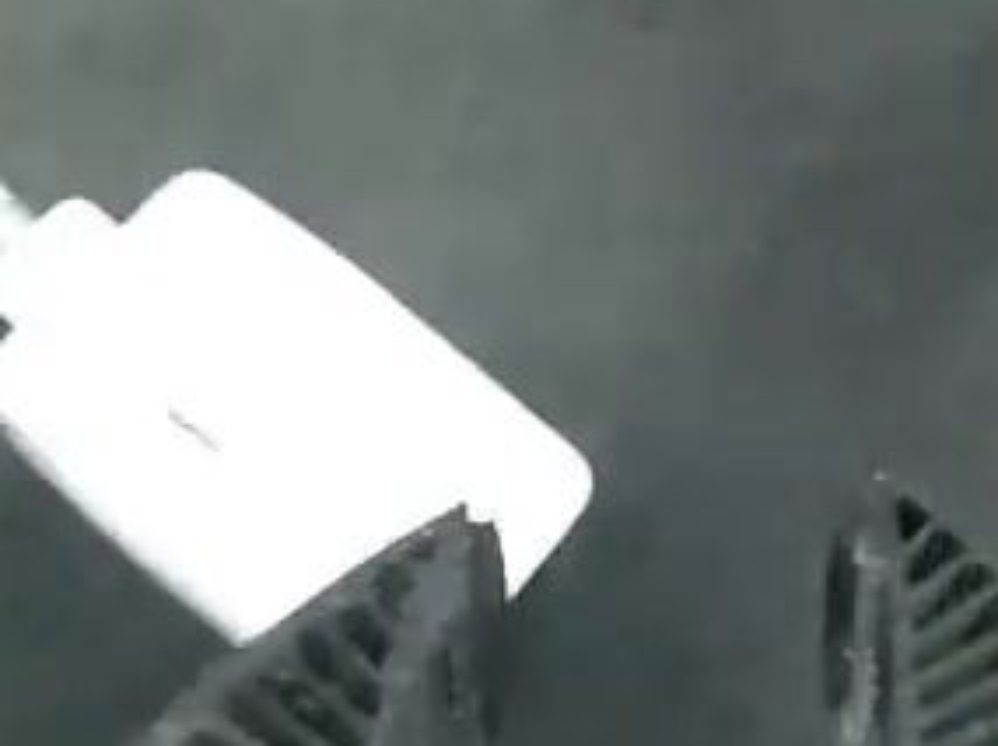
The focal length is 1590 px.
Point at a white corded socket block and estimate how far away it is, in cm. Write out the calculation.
Location: (232, 401)
Edges: (144, 563), (377, 284)
Size in the image = √((377 − 144)² + (563 − 284)²) = 363 px
Actual size ≈ 3.4 cm
Distance from the camera = focal length × actual size / size in the image = 1590 × 3.4 / 363 = 14.9 cm
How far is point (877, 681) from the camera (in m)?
0.11
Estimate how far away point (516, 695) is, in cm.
16.1
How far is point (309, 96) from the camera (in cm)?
17.2
